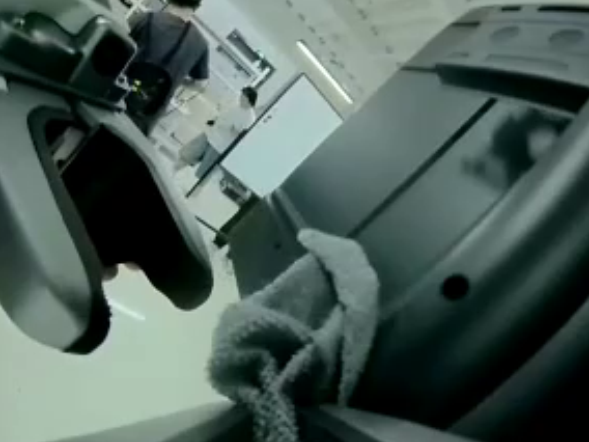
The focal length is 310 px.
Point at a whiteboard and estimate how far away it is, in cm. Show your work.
Location: (299, 121)
Edge pixels: (240, 179), (323, 96)
Size in the image = √((323 - 240)² + (179 - 96)²) = 117 px
Physical size ≈ 86.8 cm
Depth = focal length × physical size / size in the image = 310 × 86.8 / 117 = 230.0 cm
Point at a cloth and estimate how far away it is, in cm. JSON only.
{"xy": [293, 345], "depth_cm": 10.9}
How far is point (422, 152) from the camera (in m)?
0.358
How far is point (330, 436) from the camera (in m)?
0.082
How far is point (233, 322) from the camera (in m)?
0.111
